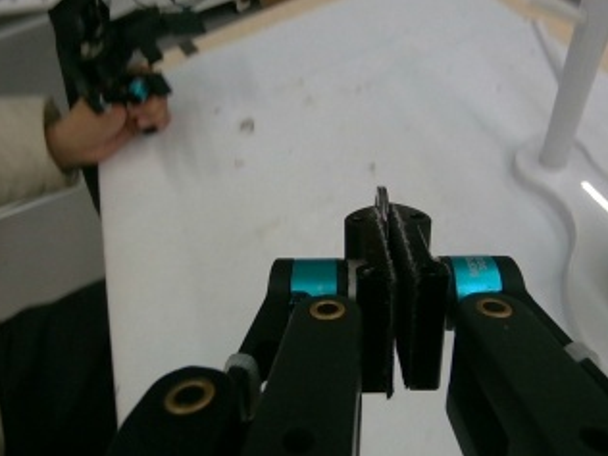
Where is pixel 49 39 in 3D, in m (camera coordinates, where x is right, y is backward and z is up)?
(-1.374, -2.371, 1.023)

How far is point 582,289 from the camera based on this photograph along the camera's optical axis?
25.9 cm

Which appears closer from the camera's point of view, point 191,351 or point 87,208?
point 191,351

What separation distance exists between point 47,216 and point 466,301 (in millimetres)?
1759

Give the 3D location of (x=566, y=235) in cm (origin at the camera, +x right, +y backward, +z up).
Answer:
(19.4, -29.2, -0.6)

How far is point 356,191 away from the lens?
0.366m

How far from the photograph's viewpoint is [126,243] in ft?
1.319

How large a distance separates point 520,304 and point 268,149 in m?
0.376

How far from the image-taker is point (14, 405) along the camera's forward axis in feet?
1.475

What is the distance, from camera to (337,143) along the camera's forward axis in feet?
1.331

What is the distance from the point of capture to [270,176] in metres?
0.404

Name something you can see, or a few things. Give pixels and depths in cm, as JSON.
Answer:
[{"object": "post", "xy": [578, 74], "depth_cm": 25.0}]

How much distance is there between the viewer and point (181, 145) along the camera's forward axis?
463mm

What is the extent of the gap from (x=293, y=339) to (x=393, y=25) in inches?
20.31

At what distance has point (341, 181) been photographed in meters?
0.377

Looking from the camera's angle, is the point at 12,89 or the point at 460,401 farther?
the point at 12,89

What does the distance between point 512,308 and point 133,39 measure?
45.7 cm

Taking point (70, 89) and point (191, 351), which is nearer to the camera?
point (191, 351)
